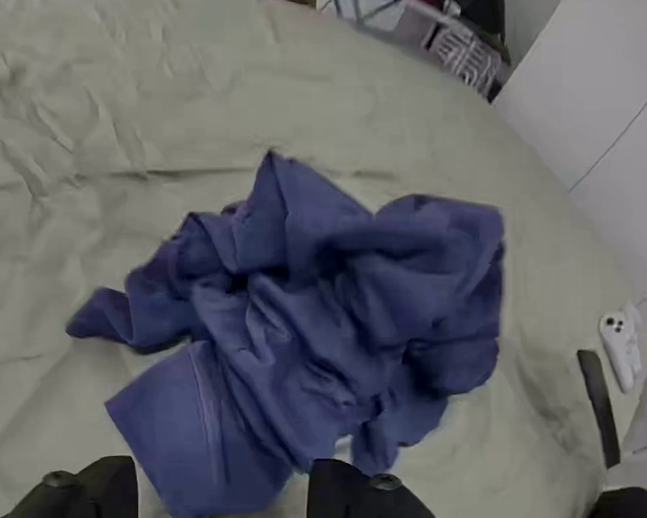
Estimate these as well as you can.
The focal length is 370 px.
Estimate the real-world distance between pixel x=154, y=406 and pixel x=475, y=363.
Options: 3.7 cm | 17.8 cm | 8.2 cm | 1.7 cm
17.8 cm
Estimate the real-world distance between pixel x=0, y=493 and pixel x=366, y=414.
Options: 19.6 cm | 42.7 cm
19.6 cm
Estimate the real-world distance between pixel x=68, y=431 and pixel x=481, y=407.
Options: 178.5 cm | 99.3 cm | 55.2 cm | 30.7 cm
30.7 cm
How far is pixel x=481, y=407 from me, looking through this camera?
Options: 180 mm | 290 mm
290 mm
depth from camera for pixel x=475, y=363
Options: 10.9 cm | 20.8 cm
20.8 cm
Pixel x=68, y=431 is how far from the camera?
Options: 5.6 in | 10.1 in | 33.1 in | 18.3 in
5.6 in
